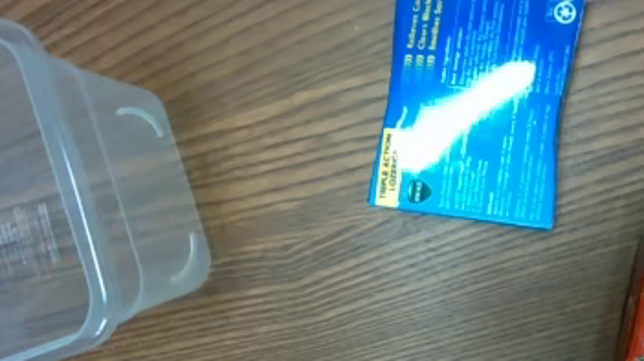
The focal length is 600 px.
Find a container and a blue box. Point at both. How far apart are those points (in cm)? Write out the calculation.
Container: at (11, 224), depth ≈ 34.5 cm
Blue box: at (488, 13), depth ≈ 25.3 cm
Offset across the image ≈ 28.0 cm
Depth offset = 34.5 − 25.3 = 9.2 cm
Distance = √(offset across the image² + depth offset²) = √(28.0² + 9.2²) = 29.5 cm
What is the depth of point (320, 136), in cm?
30.3
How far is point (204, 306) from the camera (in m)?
0.32
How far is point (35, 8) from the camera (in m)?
0.34
